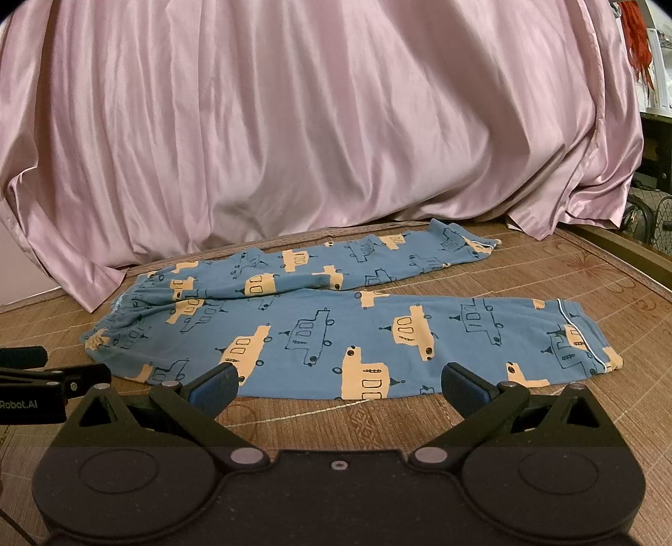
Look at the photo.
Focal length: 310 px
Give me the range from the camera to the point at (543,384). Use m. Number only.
0.214
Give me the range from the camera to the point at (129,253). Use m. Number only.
0.527
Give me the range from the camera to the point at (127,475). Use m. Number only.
0.040
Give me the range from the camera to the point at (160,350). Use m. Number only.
0.305
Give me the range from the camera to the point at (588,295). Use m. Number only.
0.342
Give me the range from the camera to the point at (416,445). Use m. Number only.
0.188
